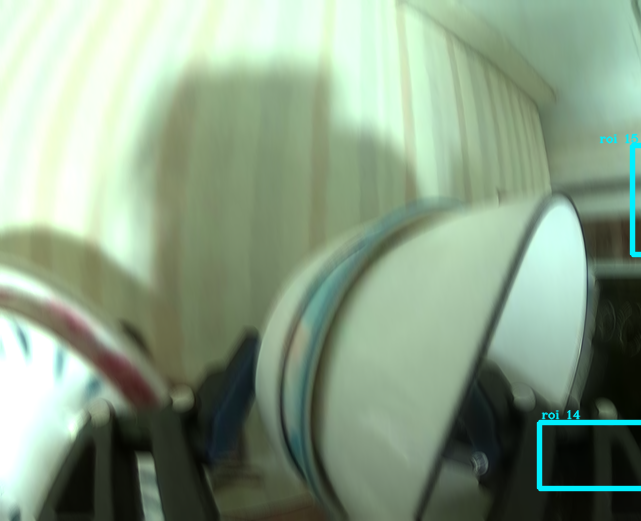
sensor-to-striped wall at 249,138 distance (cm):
18.9
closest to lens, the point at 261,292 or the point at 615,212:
point at 261,292
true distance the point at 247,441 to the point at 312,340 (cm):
15.4
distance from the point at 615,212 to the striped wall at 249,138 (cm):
60.5
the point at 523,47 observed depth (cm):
30.0
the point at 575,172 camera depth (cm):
40.2
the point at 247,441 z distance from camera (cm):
18.4
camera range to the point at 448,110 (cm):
28.8
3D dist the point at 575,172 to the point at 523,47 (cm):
24.9
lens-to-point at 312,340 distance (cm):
8.0
